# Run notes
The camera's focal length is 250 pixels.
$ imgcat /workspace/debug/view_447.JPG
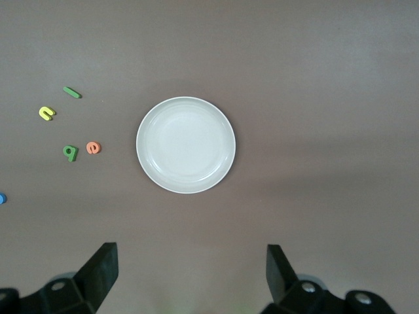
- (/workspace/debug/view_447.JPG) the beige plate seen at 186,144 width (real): 20 centimetres
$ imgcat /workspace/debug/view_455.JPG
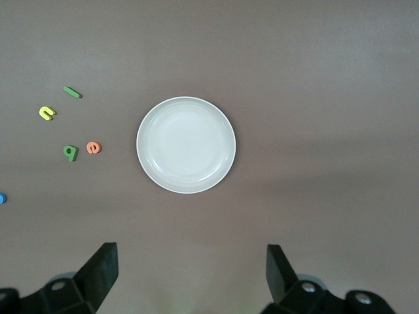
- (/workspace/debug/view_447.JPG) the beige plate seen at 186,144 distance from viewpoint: 52 centimetres
